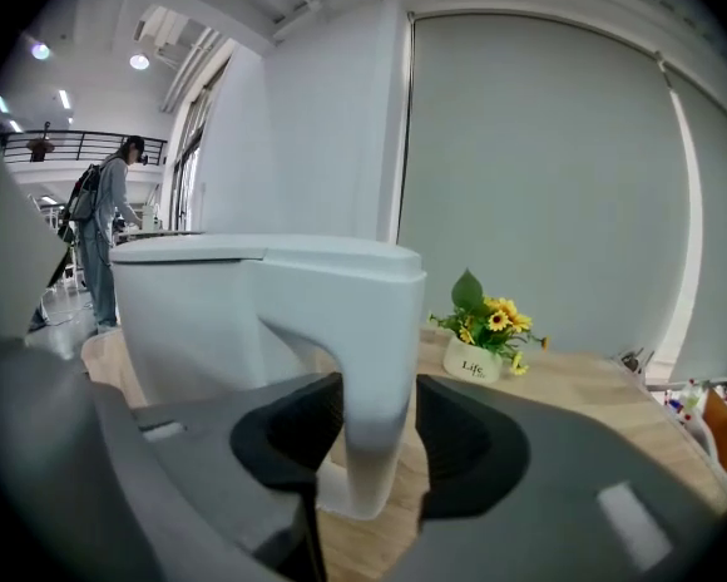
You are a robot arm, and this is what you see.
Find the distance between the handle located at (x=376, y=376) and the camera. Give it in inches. Approximately 3.1 in.
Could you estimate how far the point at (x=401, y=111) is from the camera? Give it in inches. That's 26.0 in.
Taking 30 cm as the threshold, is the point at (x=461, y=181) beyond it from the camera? yes
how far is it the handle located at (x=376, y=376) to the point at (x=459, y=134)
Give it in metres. Around 0.990 m, point to point.
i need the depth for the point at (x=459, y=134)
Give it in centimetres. I'd say 61.6 cm.
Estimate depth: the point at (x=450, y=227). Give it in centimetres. 72.8 cm or so.
